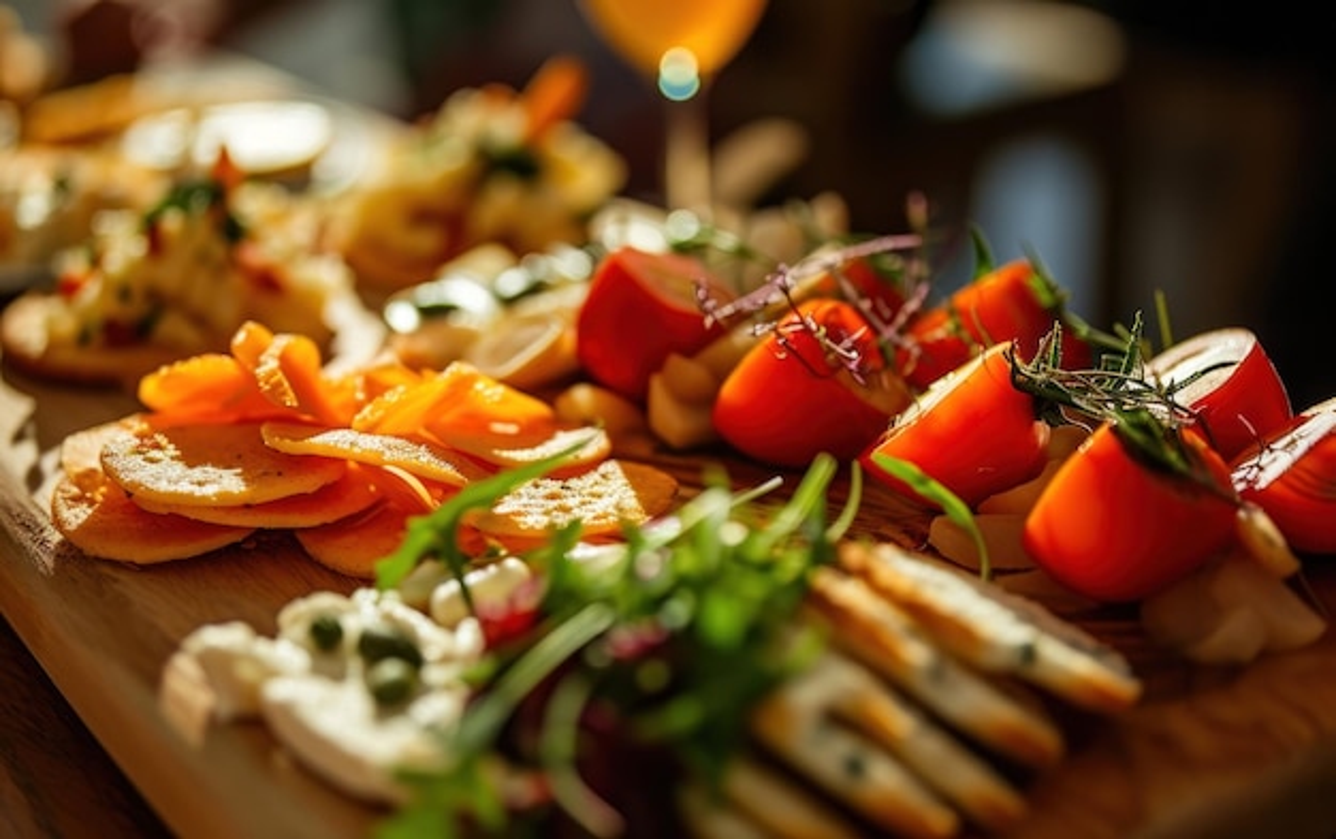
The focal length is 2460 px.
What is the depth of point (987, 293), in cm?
57.0
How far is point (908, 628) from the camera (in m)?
0.44
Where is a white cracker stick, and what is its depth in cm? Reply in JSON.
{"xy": [997, 628], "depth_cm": 43.7}
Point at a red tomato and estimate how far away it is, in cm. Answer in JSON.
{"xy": [1130, 519], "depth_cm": 47.7}
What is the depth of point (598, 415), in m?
0.59
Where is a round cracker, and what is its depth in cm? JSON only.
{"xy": [284, 507], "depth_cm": 53.1}
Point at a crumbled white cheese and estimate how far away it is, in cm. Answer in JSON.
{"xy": [357, 731], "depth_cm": 43.6}
